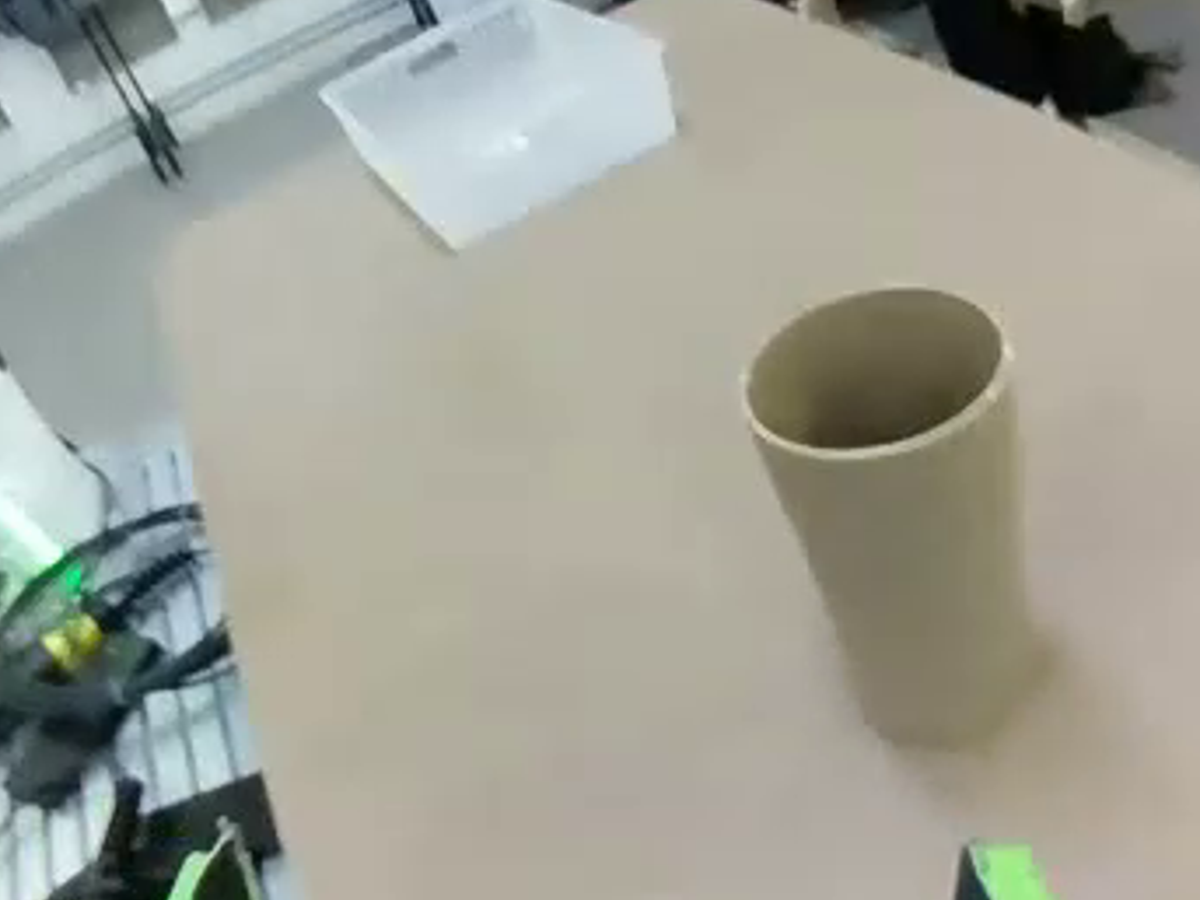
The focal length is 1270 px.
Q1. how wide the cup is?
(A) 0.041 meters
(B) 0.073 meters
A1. B

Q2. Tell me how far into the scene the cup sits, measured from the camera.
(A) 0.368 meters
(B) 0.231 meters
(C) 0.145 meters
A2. A

